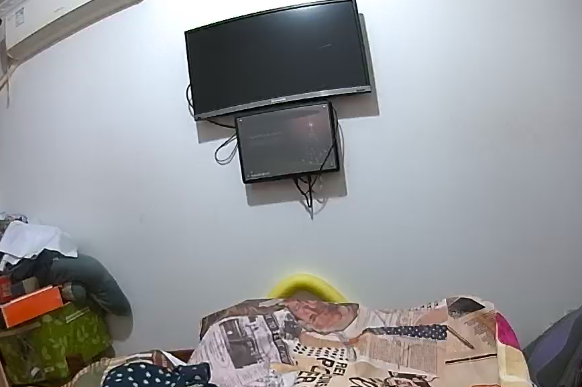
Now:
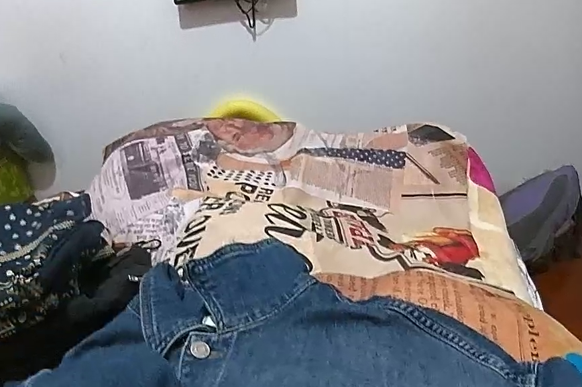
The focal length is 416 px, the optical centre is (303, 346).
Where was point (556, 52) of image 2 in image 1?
[566, 198]
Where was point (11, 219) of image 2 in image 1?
[147, 376]
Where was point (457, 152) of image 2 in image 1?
[487, 319]
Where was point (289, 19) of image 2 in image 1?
[341, 198]
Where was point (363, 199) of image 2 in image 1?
[416, 368]
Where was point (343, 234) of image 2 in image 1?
out of view
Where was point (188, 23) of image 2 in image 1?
[254, 201]
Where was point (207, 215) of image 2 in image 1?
[305, 386]
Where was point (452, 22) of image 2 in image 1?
[476, 188]
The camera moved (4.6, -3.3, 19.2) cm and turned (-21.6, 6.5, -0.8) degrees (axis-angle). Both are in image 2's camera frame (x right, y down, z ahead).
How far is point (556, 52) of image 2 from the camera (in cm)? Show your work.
In image 1: (566, 198)
Lens distortion: too large to triangulate
Depth by eye: about 103.3 cm
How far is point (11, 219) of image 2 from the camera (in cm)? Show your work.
In image 1: (147, 376)
Lens distortion: too large to triangulate
Depth by eye: about 44.1 cm
